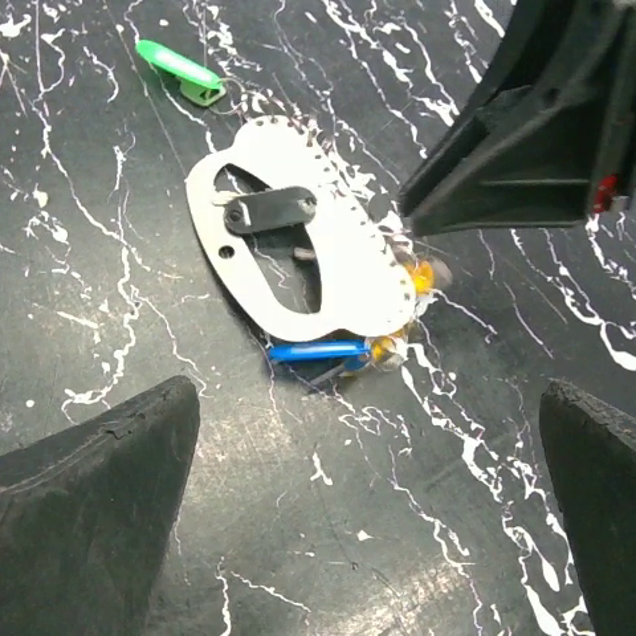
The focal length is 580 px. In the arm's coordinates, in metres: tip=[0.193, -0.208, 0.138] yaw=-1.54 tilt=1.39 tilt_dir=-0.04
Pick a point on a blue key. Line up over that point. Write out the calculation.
Blue key: pixel (318, 351)
Spot straight below the gripper: (265, 489)
Gap right in the image ≈ 0.015 m
Gap up in the image ≈ 0.062 m
Image right, in the arm's axes = (cos(yaw), sin(yaw)) = (cos(-1.54), sin(-1.54)) = (0.031, -1.000)
Image up, in the arm's axes = (-sin(yaw), cos(yaw)) = (1.000, 0.031)
Move = gap right × image right + gap up × image up = 0.015 × (0.031, -1.000) + 0.062 × (1.000, 0.031) = (0.062, -0.013) m
New position = tip + move = (0.193, -0.208) + (0.062, -0.013) = (0.255, -0.221) m
Length of the move = √(0.062² + (-0.013)²) = 0.063 m
Lined up before moving (within 0.02 m)? 0.063 ≥ 0.02, so no
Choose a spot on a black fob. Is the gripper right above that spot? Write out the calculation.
Black fob: pixel (269, 210)
Spot straight below the gripper: (265, 489)
Gap right in the image ≈ -0.015 m
Gap up in the image ≈ 0.139 m
Image right, in the arm's axes = (cos(yaw), sin(yaw)) = (cos(-1.54), sin(-1.54)) = (0.031, -1.000)
Image up, in the arm's axes = (-sin(yaw), cos(yaw)) = (1.000, 0.031)
Move = gap right × image right + gap up × image up = -0.015 × (0.031, -1.000) + 0.139 × (1.000, 0.031) = (0.139, 0.019) m
New position = tip + move = (0.193, -0.208) + (0.139, 0.019) = (0.332, -0.189) m
Length of the move = √(0.139² + 0.019²) = 0.140 m
Lined up (within 0.02 m)? 0.140 ≥ 0.02, so no
